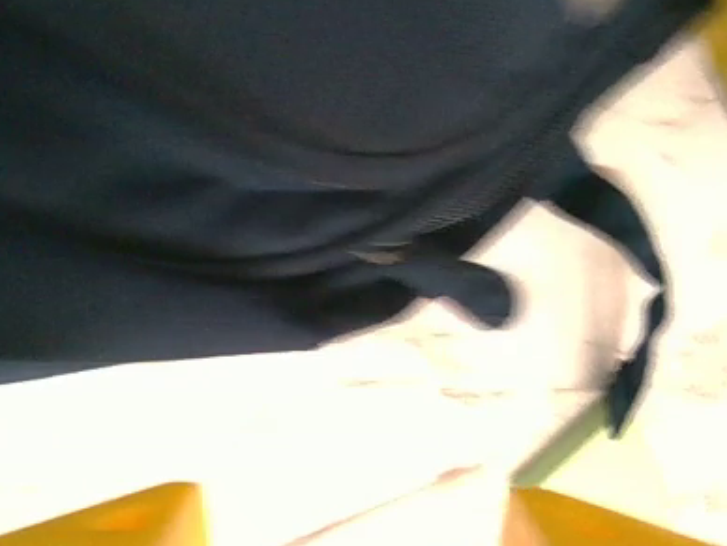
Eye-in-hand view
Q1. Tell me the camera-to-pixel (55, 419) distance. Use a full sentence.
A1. Pixel (55, 419) has a depth from the camera of 0.178 meters.

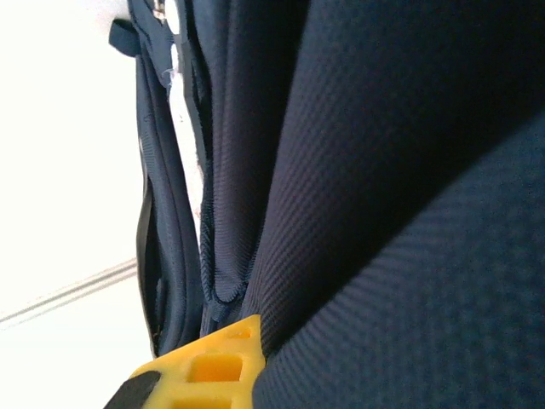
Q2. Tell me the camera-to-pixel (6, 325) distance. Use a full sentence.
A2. Pixel (6, 325) has a depth from the camera of 0.682 meters.

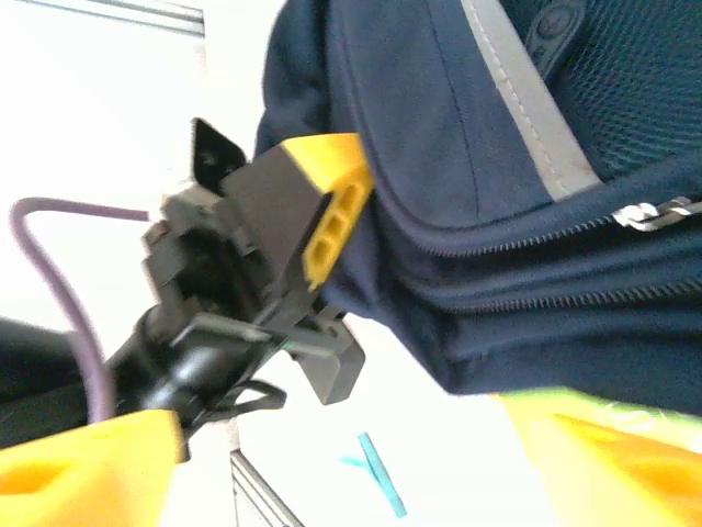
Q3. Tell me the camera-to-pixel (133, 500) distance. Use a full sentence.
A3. Pixel (133, 500) has a depth from the camera of 0.077 meters.

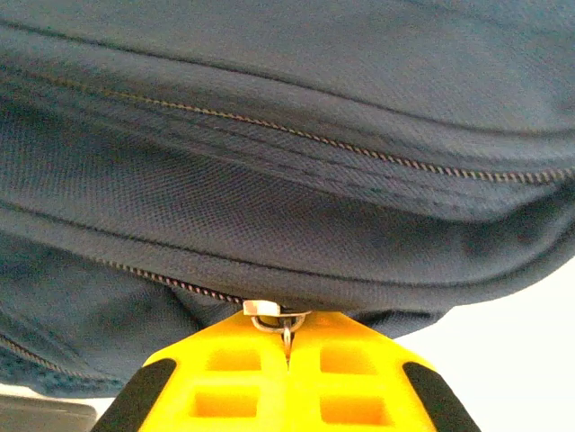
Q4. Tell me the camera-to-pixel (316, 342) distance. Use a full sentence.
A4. Pixel (316, 342) has a depth from the camera of 0.072 meters.

